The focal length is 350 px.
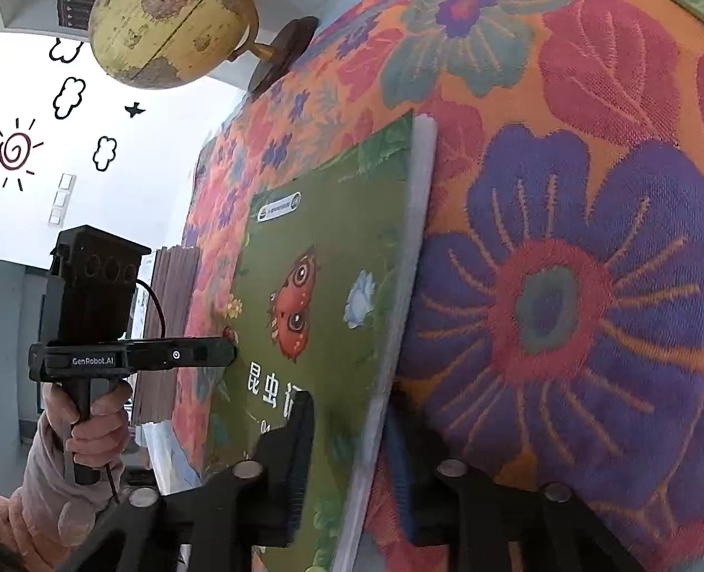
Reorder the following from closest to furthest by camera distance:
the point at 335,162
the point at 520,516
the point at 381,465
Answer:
1. the point at 520,516
2. the point at 381,465
3. the point at 335,162

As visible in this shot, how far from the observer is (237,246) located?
0.908ft

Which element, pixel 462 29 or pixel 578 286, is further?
pixel 462 29

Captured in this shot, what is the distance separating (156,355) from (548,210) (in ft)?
0.77

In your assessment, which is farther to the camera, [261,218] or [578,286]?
[261,218]

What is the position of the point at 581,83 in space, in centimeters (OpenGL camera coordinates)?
(7.1, 6.5, -7.7)

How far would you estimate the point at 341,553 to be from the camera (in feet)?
0.34

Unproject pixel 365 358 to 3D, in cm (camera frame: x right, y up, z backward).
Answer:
(0.5, -2.6, -12.2)

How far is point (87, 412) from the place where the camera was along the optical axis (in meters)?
0.21

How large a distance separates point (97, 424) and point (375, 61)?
1.094ft

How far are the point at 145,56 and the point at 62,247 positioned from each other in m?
0.20

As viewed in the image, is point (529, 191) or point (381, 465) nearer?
point (529, 191)

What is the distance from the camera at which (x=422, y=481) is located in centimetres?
7.1

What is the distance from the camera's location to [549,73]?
0.09 meters

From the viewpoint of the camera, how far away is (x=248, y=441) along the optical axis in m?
0.18

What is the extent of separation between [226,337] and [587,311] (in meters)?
0.23

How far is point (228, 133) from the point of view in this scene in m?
0.39

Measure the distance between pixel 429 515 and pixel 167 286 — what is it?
395mm

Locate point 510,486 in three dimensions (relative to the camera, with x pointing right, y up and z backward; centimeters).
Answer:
(4.0, -4.9, -7.0)

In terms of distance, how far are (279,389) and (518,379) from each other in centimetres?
11.9

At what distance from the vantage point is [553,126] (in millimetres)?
85

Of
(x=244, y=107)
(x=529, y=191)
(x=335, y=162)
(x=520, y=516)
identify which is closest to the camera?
(x=520, y=516)

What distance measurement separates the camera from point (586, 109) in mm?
76
